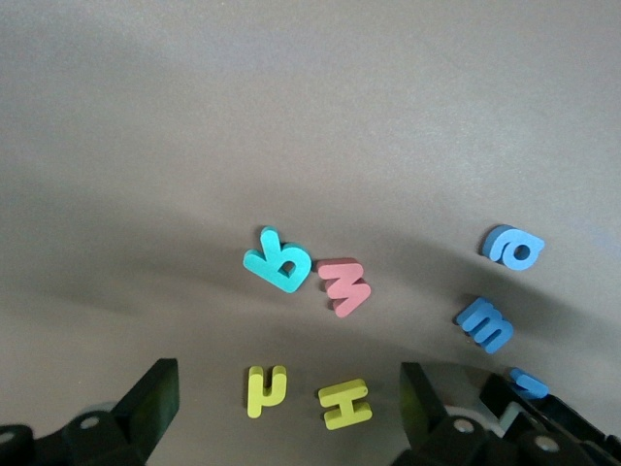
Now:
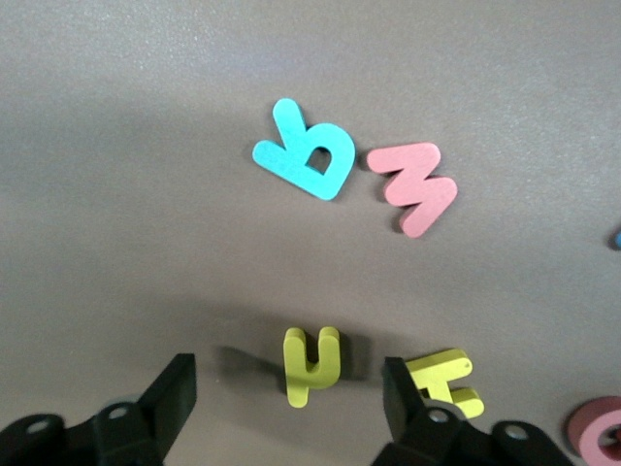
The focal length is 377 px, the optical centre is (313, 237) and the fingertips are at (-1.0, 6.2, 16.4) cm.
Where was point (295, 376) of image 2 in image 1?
[254, 397]
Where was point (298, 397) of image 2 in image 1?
[254, 411]
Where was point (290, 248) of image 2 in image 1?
[261, 318]
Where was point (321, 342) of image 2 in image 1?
[274, 375]
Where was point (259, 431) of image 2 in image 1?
[222, 433]
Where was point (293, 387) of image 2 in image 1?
[252, 404]
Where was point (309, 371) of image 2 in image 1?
[264, 394]
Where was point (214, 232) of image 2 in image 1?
[209, 307]
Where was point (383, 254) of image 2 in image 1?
[321, 325]
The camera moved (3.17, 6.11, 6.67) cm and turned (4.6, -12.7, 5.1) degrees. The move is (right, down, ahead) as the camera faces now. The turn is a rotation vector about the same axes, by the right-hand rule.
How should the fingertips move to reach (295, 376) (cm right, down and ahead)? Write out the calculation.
In image 1: (254, 397)
Lens distortion: small
Without the rotation = (254, 397) rotated by (-4.6, 12.7, -5.1) degrees = (354, 434)
Shift in x = 354 - 295 = 59 px
Pixels from centre = 354 - 313 = 41 px
Depth = (focal length * move right - pixels from centre * move ahead) / shift = (377 * 3.17 - 41 * 6.67) / 59 = (1195.09 - 273.47) / 59 = 921.62 / 59 = 15.6 cm
Right of the camera = (x - centre x) * depth / focal length = (295 - 313) * 15.6 / 377 = -0.7 cm
Down from the camera = (y - centre y) * depth / focal length = (376 - 237) * 15.6 / 377 = 5.8 cm
From the fingertips = (right, down, depth) - fingertips = (-0.7, 5.8, 15.6) - (-1.0, 6.2, 16.4) = (0.3, -0.4, -0.8) cm
Between the fingers? yes
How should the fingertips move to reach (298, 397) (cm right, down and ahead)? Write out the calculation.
In image 1: (254, 411)
Lens distortion: small
Without the rotation = (254, 411) rotated by (-4.6, 12.7, -5.1) degrees = (355, 449)
Shift in x = 355 - 298 = 57 px
Pixels from centre = 355 - 313 = 42 px
Depth = (focal length * move right - pixels from centre * move ahead) / shift = (377 * 3.17 - 42 * 6.67) / 57 = (1195.09 - 280.14) / 57 = 914.95 / 57 = 16.1 cm
Right of the camera = (x - centre x) * depth / focal length = (298 - 313) * 16.1 / 377 = -0.6 cm
Down from the camera = (y - centre y) * depth / focal length = (397 - 237) * 16.1 / 377 = 6.8 cm
From the fingertips = (right, down, depth) - fingertips = (-0.6, 6.8, 16.1) - (-1.0, 6.2, 16.4) = (0.4, 0.6, -0.3) cm
Between the fingers? yes
